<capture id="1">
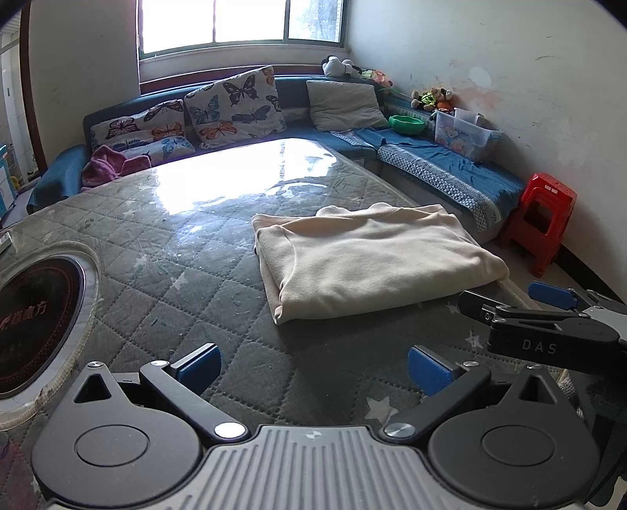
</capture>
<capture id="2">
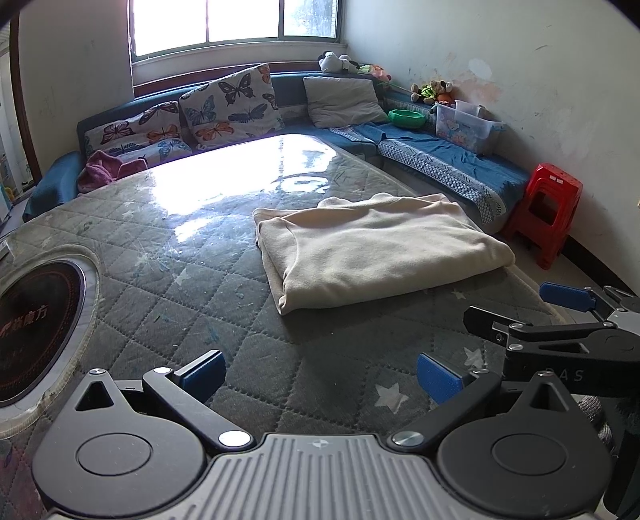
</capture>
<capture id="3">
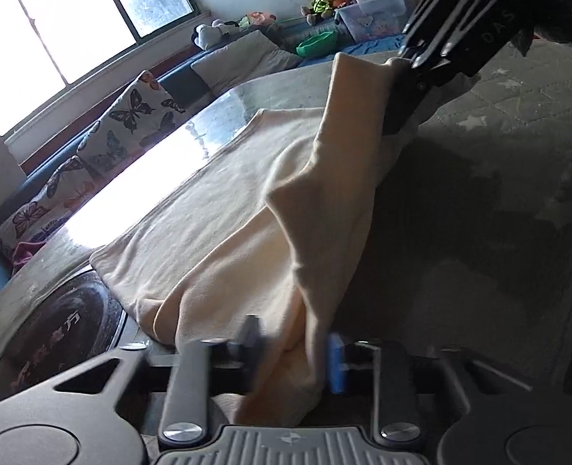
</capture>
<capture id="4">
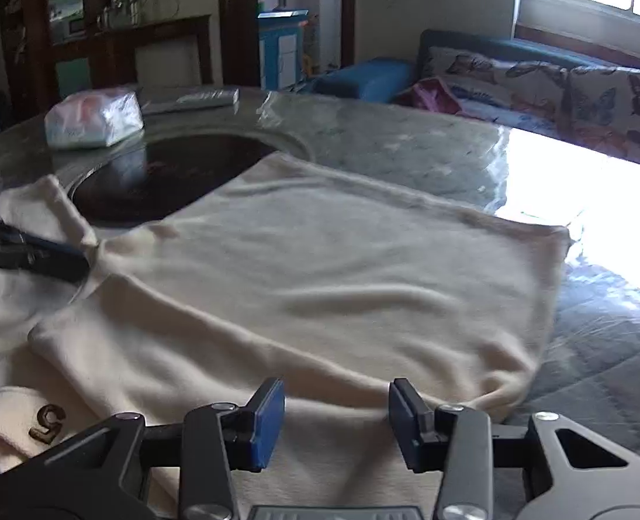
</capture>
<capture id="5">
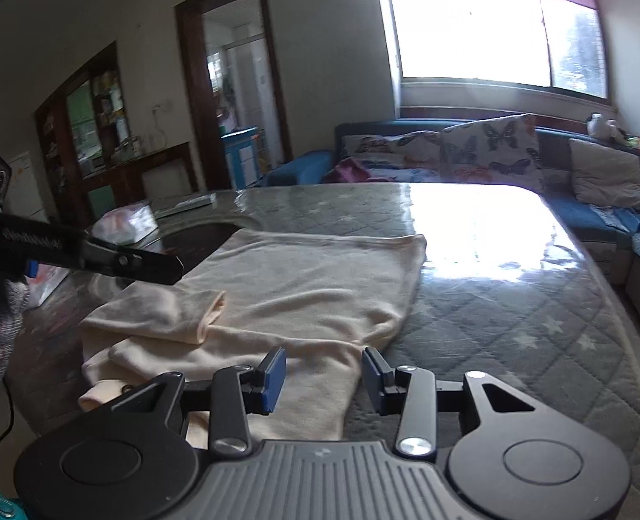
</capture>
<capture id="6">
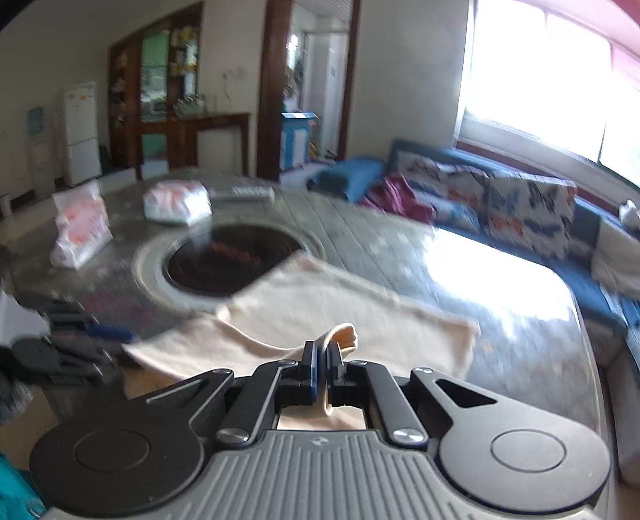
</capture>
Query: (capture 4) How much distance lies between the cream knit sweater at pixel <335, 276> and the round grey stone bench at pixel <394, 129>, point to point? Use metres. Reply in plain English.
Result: That's roughly 0.32 meters.
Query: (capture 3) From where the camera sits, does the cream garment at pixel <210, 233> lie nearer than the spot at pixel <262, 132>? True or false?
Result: True.
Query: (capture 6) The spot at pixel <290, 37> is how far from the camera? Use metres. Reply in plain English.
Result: The camera is 1.91 meters from the spot at pixel <290, 37>.
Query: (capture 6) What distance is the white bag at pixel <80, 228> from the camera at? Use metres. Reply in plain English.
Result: That's 0.39 meters.
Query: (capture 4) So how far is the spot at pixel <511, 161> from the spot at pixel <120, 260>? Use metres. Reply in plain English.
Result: Around 0.41 meters, point to point.
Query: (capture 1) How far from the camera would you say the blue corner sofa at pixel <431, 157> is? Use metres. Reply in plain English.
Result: It's roughly 1.49 meters from the lens.
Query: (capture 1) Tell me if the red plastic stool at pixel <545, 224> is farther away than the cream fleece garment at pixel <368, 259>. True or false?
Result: True.
